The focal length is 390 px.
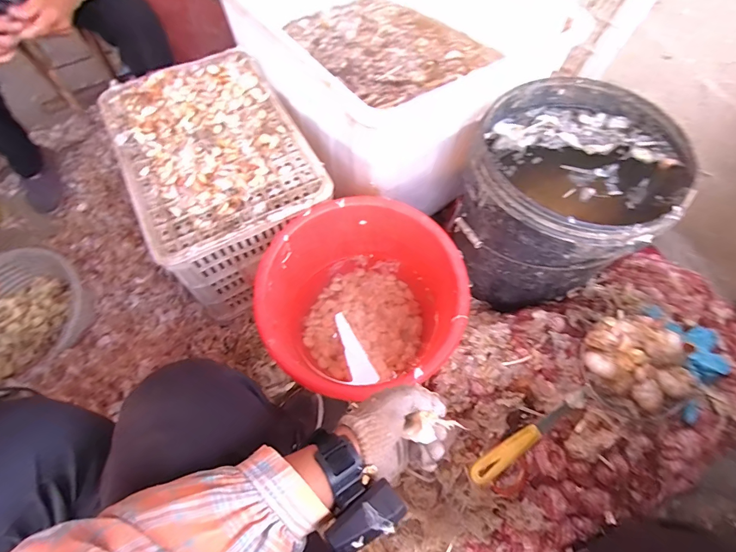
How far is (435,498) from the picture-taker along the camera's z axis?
0.648 meters

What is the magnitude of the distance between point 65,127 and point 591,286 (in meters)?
1.558

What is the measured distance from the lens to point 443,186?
88.2 cm

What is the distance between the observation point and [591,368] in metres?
0.631

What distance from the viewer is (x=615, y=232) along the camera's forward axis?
0.580m

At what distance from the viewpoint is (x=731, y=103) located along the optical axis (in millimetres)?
1114

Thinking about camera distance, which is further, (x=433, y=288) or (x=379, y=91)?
(x=379, y=91)

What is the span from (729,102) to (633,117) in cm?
70.2

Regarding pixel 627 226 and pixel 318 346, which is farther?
pixel 318 346

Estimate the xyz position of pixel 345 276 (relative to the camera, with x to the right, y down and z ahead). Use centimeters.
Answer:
(-5.1, 0.2, 88.7)

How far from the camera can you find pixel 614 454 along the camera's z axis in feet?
2.095

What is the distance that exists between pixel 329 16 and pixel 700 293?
1148 millimetres

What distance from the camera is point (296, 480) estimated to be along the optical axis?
33.6cm

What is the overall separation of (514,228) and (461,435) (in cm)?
36.7

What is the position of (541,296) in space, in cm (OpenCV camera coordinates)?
(36.2, 4.3, 80.8)

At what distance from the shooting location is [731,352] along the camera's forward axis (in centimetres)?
69.7

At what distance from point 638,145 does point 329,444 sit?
740mm

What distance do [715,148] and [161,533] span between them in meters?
1.459

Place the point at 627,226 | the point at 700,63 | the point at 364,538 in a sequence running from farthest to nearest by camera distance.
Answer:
the point at 700,63 → the point at 627,226 → the point at 364,538

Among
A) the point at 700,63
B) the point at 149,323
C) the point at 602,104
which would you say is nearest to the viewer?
the point at 602,104

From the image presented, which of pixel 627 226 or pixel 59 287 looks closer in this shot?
pixel 627 226

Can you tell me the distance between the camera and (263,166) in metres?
0.755

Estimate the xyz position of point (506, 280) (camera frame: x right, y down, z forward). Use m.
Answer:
(0.279, 0.009, 0.778)
